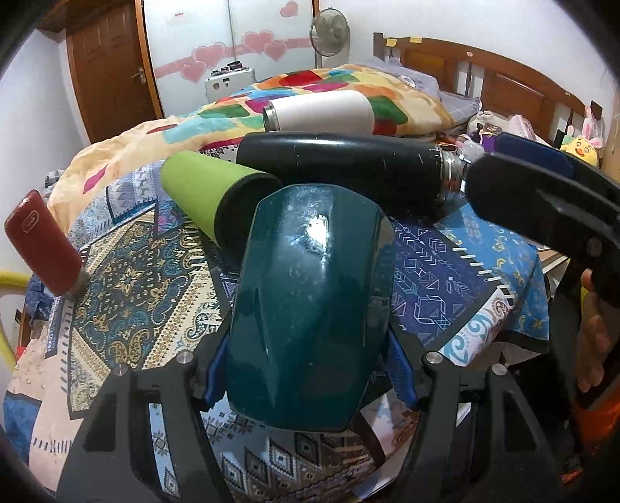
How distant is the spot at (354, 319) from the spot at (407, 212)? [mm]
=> 164 millimeters
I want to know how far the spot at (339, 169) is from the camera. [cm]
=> 18.9 centimeters
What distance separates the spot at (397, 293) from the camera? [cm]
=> 14.8 centimeters
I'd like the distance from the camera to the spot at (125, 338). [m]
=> 0.134 meters
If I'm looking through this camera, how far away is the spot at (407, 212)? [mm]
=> 209 millimeters
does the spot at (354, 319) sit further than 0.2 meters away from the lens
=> No
